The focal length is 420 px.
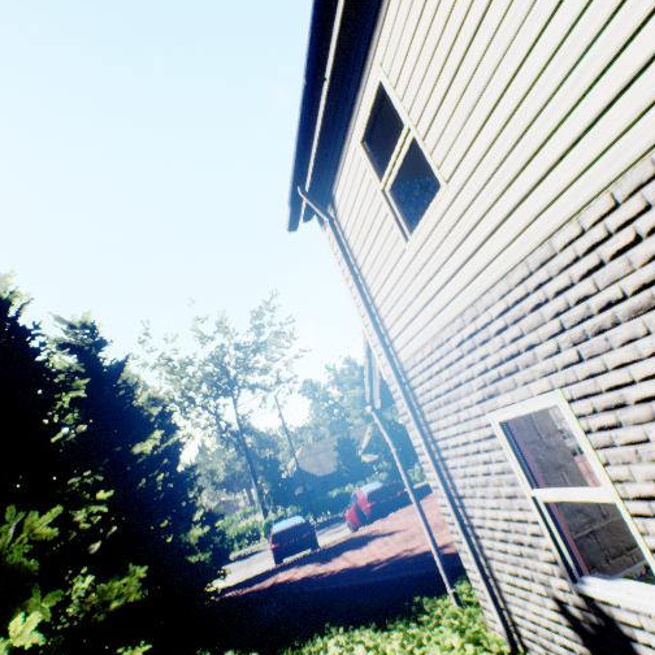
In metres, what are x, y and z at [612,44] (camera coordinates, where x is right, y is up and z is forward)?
(1.47, 1.46, 2.29)

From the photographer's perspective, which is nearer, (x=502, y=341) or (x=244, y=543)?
(x=502, y=341)

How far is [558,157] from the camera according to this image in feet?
9.01

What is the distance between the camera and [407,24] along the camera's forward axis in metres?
3.73

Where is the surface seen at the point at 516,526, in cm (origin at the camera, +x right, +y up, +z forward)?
(186, -198, 422)

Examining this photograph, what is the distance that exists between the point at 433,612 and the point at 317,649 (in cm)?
210

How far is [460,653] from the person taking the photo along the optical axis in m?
5.16

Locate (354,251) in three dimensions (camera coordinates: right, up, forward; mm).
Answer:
(374, 1110, 6158)

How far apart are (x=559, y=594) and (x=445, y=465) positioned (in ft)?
5.57

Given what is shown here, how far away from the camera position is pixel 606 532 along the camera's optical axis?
5858mm

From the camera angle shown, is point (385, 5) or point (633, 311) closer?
point (633, 311)

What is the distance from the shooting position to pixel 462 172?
3.59m

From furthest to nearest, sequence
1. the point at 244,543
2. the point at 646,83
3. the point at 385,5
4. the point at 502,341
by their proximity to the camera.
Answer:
1. the point at 244,543
2. the point at 385,5
3. the point at 502,341
4. the point at 646,83

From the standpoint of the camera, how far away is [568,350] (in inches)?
121

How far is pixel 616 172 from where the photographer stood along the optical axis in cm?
244

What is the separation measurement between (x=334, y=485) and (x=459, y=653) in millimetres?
47490

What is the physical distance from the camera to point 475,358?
162 inches

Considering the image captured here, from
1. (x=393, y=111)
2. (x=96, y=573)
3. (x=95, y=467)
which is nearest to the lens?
(x=393, y=111)

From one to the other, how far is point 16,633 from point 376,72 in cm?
675

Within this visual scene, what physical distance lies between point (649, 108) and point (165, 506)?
64.2 ft

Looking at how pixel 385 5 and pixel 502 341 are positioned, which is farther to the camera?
pixel 385 5

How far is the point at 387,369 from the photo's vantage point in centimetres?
617

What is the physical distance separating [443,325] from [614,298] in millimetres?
1897
